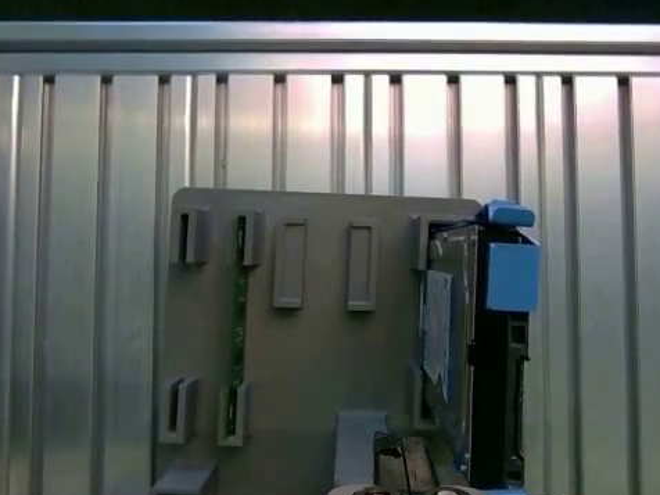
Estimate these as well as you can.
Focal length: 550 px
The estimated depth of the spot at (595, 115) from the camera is 0.362 meters.
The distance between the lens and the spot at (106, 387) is 0.375 meters.
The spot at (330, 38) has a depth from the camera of 0.371 meters.
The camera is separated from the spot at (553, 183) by 0.363 meters.
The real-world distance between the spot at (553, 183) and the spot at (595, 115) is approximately 0.056 meters.
